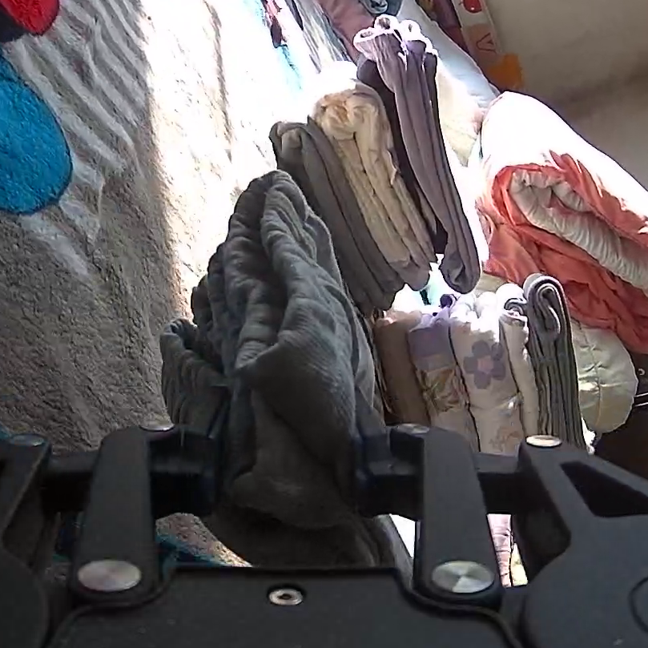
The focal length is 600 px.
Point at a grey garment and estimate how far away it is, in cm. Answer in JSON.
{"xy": [405, 59], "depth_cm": 51.3}
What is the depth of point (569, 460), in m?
0.083
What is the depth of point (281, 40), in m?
0.731
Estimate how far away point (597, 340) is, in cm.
102.9
